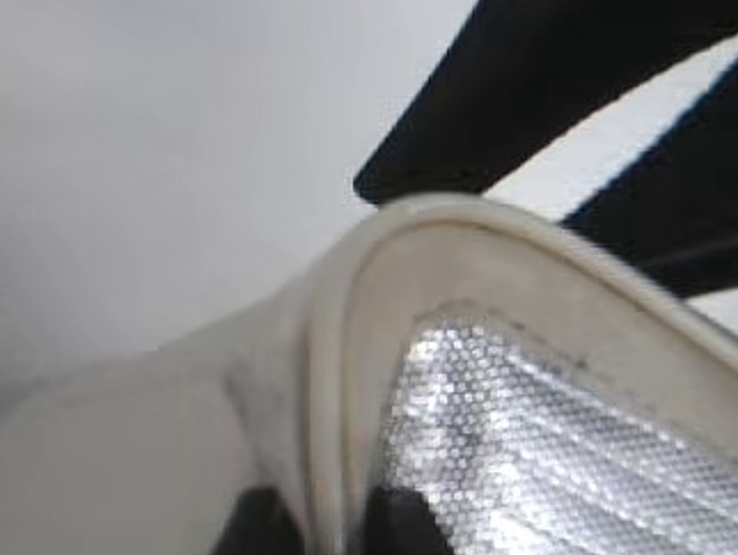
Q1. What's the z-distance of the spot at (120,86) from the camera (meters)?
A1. 0.262 m

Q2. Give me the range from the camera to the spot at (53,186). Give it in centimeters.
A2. 25.0 cm

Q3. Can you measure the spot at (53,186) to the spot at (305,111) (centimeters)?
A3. 6.8 cm

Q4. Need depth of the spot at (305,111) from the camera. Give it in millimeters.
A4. 285 mm

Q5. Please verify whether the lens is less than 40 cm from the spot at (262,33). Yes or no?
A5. Yes

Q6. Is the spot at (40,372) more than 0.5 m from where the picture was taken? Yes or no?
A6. No

